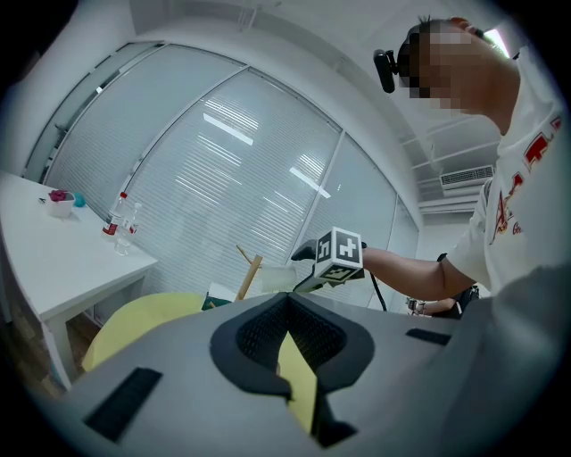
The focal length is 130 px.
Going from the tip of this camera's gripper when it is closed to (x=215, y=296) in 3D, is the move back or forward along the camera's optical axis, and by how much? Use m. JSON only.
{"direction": "forward", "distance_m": 0.394}

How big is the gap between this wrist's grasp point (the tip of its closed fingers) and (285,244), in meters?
0.739

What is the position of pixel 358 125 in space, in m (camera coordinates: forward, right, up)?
(1.207, 0.831, 1.169)

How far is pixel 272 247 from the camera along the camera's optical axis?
81.5 centimetres

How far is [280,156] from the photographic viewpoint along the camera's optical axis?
2.781 feet

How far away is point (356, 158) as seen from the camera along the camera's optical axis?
44.89 inches

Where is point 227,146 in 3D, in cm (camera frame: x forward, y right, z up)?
(71.7, -35.0, 49.6)

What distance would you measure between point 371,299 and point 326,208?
109.2 centimetres

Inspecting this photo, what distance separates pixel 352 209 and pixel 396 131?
2.007 meters

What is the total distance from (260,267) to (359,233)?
1.036 metres

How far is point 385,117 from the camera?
58.37 inches

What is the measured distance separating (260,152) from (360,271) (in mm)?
851

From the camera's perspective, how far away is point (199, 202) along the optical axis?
662 millimetres

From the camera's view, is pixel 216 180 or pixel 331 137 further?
pixel 331 137

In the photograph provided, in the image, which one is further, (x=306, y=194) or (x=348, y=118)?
(x=348, y=118)

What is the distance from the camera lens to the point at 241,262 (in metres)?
0.745

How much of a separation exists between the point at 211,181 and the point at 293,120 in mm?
783

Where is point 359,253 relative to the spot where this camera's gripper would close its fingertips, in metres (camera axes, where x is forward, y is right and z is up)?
(0.110, 0.123, 0.007)

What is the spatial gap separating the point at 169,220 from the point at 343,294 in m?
1.339

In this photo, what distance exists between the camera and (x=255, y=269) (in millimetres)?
354

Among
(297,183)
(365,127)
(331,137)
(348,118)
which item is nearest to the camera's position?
(297,183)

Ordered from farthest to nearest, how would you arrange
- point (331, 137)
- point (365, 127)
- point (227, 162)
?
point (365, 127) → point (331, 137) → point (227, 162)

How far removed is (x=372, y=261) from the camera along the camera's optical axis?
257 mm

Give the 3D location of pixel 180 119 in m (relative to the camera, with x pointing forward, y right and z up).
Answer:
(0.585, -0.665, 0.692)

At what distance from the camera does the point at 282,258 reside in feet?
2.737

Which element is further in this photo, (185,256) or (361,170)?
(361,170)

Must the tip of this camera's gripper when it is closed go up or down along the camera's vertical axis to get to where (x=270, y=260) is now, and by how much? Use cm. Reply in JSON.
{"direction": "down", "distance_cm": 14.5}
